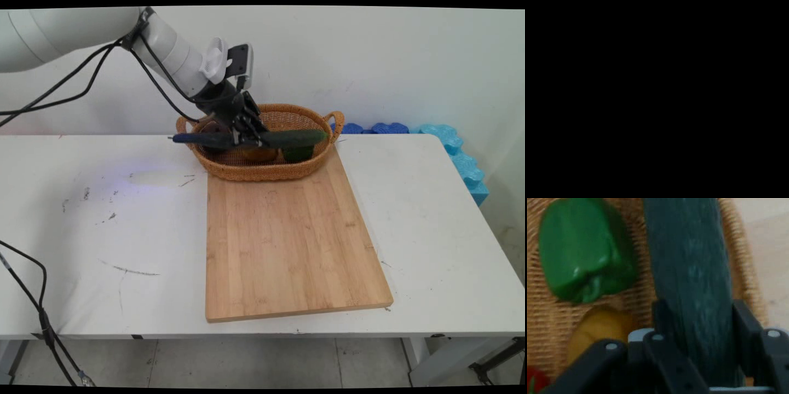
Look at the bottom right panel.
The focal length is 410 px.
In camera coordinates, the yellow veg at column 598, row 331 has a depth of 29.8 cm.
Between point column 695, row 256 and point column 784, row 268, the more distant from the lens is point column 784, row 268.
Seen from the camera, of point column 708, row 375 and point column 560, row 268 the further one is point column 560, row 268.
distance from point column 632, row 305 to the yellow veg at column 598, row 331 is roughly 5.2 cm
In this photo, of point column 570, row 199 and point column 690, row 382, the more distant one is point column 570, row 199.
